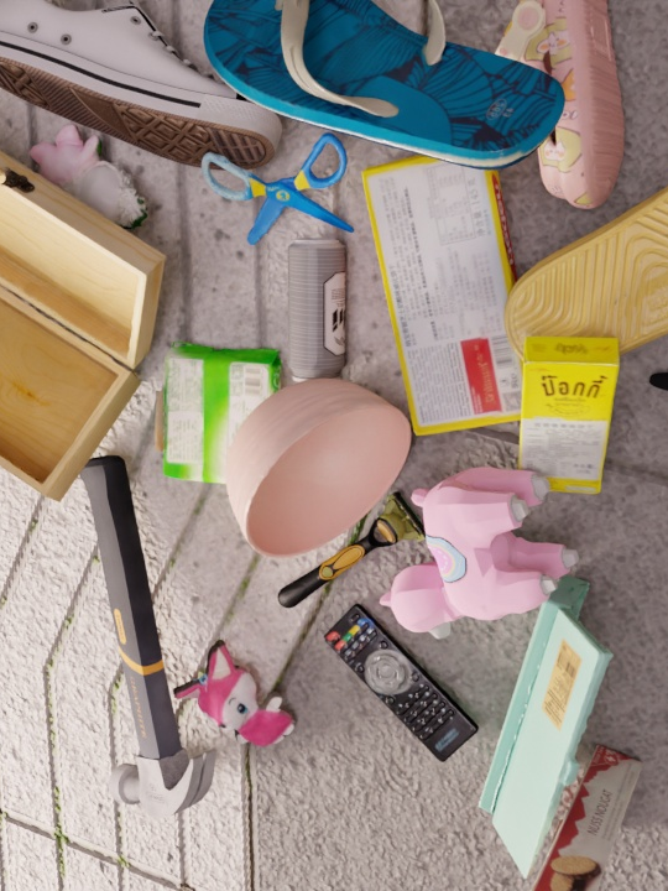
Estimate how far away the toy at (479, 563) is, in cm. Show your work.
Edge pixels: (399, 572), (569, 572)
True size: about 12.7 cm
Size in pixels = 569 - 399 = 170 px
Focal length: about 1140 px
Depth = focal length * true size / size in pixels = 1140 * 12.7 / 170 = 85.2 cm
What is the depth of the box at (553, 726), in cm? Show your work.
Edge pixels: (588, 583), (510, 852)
True size: about 20.6 cm
Size in pixels = sqrt((588 - 510)^2 + (852 - 583)^2) = 280 px
Depth = focal length * true size / size in pixels = 1140 * 20.6 / 280 = 83.9 cm
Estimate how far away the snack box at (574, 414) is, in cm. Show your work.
Edge pixels: (571, 337), (565, 492)
True size: about 10.8 cm
Size in pixels = sqrt((571 - 565)^2 + (492 - 337)^2) = 155 px
Depth = focal length * true size / size in pixels = 1140 * 10.8 / 155 = 79.4 cm
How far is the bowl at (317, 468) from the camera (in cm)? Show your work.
Edge pixels: (223, 462), (405, 462)
True size: about 13.7 cm
Size in pixels = 405 - 223 = 182 px
Depth = focal length * true size / size in pixels = 1140 * 13.7 / 182 = 85.8 cm
